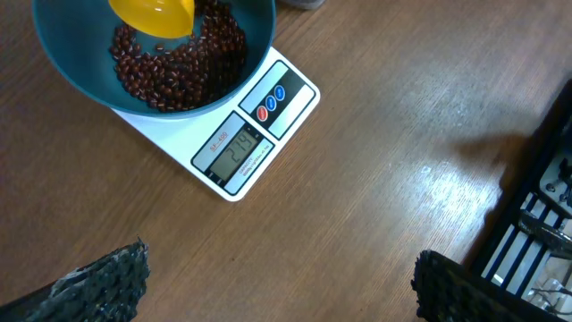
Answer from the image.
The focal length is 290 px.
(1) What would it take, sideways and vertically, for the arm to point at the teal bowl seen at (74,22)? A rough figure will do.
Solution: 175 millimetres to the left, then 71 millimetres up
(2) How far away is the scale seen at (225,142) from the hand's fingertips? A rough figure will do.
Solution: 209 millimetres
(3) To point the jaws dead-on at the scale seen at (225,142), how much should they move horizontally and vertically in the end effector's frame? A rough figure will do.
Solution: 60 millimetres to the left, then 38 millimetres down
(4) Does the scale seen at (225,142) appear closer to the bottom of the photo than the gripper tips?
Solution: no
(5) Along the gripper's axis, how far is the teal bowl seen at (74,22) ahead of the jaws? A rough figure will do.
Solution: 192 millimetres
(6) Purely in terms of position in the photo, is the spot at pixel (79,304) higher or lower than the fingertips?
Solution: lower
